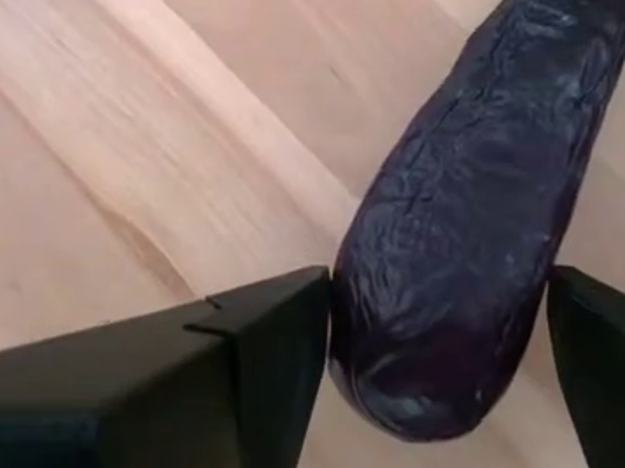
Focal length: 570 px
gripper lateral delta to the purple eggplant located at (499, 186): Right 0.012m.
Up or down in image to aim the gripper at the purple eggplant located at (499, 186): Up.
